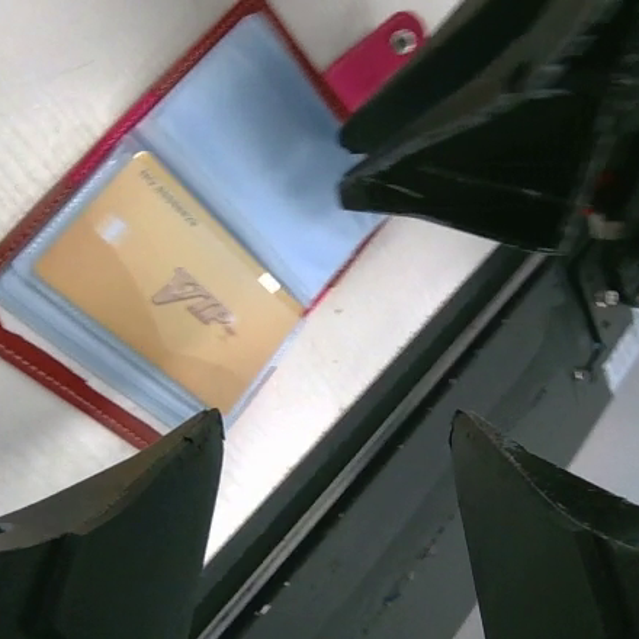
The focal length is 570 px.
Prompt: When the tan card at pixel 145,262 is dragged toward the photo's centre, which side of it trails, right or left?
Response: left

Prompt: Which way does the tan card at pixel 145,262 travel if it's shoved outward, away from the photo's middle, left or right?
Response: left

